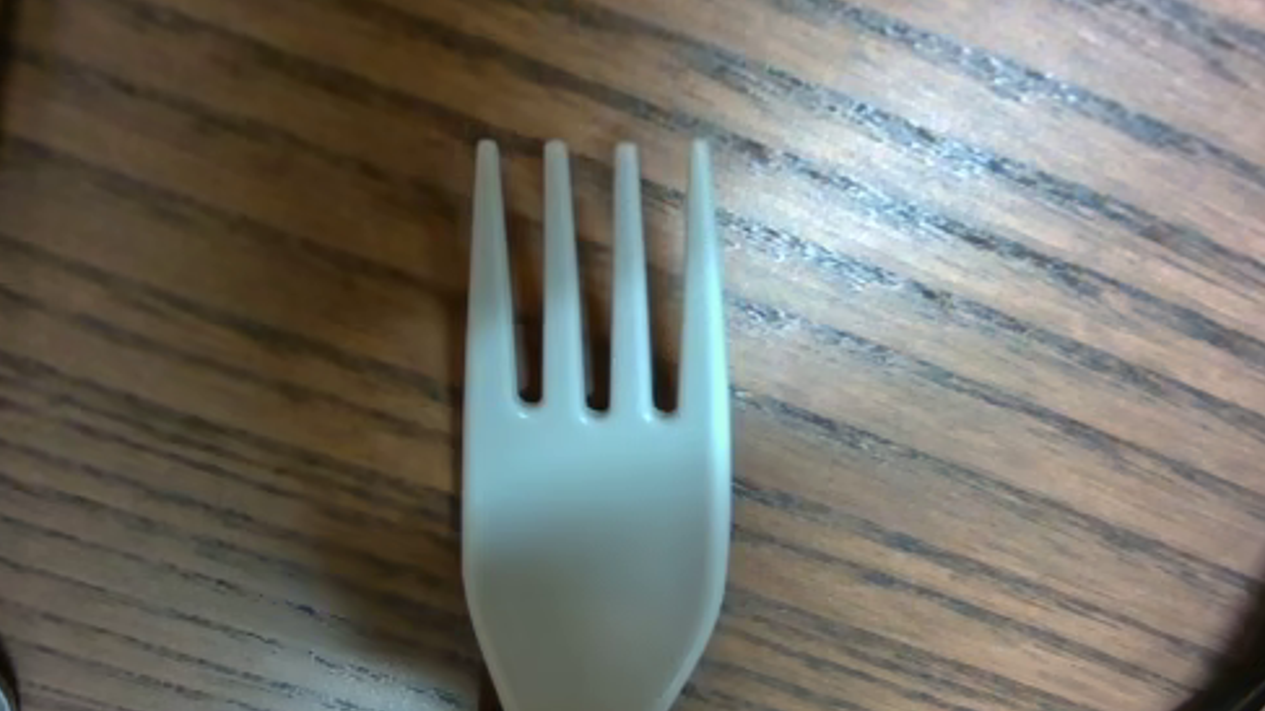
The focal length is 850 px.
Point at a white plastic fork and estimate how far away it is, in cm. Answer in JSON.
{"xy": [593, 483], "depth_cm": 8.1}
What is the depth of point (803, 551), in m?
0.088
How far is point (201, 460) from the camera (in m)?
0.083
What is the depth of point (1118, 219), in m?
0.076
